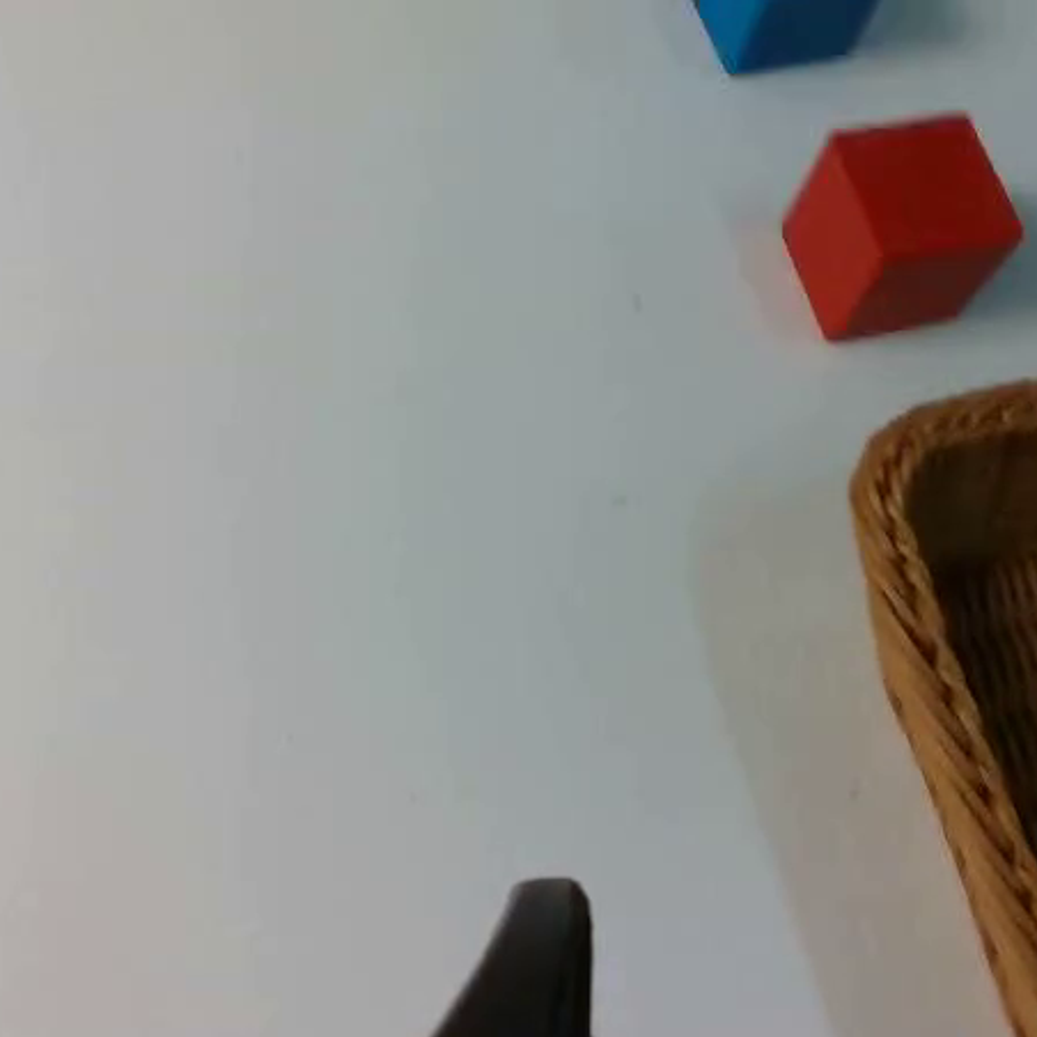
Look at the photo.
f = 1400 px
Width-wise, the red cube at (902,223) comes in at 71 millimeters.
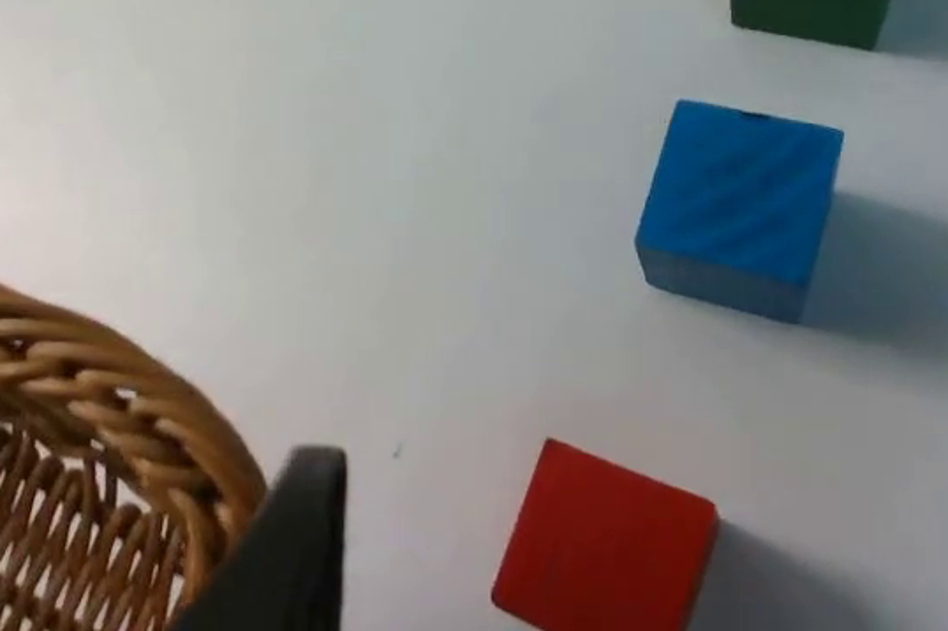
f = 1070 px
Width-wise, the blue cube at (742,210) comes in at 50 millimeters.
